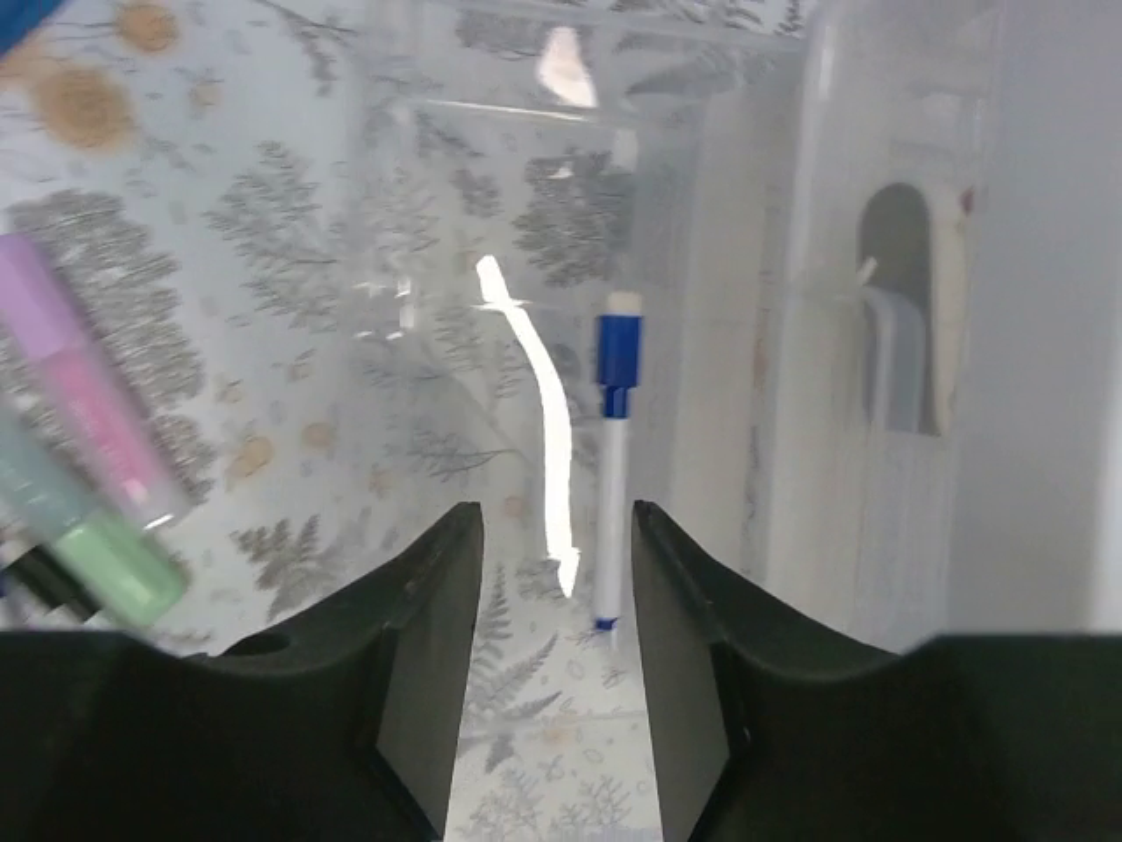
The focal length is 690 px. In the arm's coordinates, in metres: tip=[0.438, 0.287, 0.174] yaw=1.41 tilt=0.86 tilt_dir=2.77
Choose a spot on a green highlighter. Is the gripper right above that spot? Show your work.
Green highlighter: at (123, 569)
Spot straight below the gripper: (475, 458)
Offset right in the picture: about -0.133 m
Offset up in the picture: about -0.039 m
Picture right, in the arm's axes = (cos(yaw), sin(yaw)) = (cos(1.41), sin(1.41)) = (0.160, 0.987)
Picture up, in the arm's axes = (-sin(yaw), cos(yaw)) = (-0.987, 0.160)
Move = offset right * picture right + offset up * picture up = -0.133 * (0.160, 0.987) + (-0.039) * (-0.987, 0.160) = (0.017, -0.138) m
New position = tip + move = (0.438, 0.287) + (0.017, -0.138) = (0.455, 0.149) m
Distance to move = sqrt(0.017^2 + (-0.138)^2) = 0.139 m
Lined up (within 0.02 m)? 0.139 >= 0.02, so no
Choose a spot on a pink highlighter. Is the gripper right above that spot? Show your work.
Pink highlighter: at (99, 413)
Spot straight below the gripper: (475, 458)
Offset right in the picture: about -0.140 m
Offset up in the picture: about 0.020 m
Picture right, in the arm's axes = (cos(yaw), sin(yaw)) = (cos(1.41), sin(1.41)) = (0.160, 0.987)
Picture up, in the arm's axes = (-sin(yaw), cos(yaw)) = (-0.987, 0.160)
Move = offset right * picture right + offset up * picture up = -0.140 * (0.160, 0.987) + 0.020 * (-0.987, 0.160) = (-0.042, -0.135) m
New position = tip + move = (0.438, 0.287) + (-0.042, -0.135) = (0.396, 0.152) m
Distance to move = sqrt((-0.042)^2 + (-0.135)^2) = 0.141 m
Lined up (within 0.02 m)? 0.141 >= 0.02, so no
